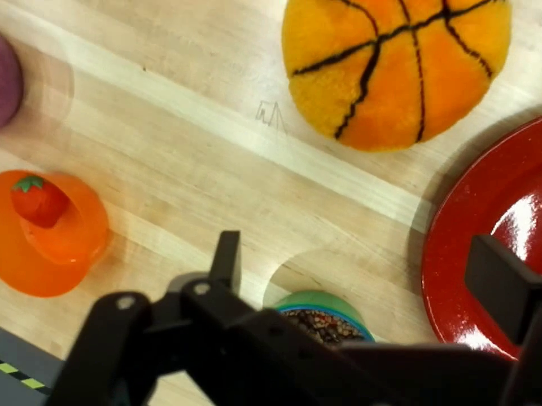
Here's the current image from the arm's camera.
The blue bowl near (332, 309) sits 0.339 m from the camera.
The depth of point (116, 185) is 0.399 m.
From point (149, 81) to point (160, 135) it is 0.047 m.
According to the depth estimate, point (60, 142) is 0.401 m from the camera.
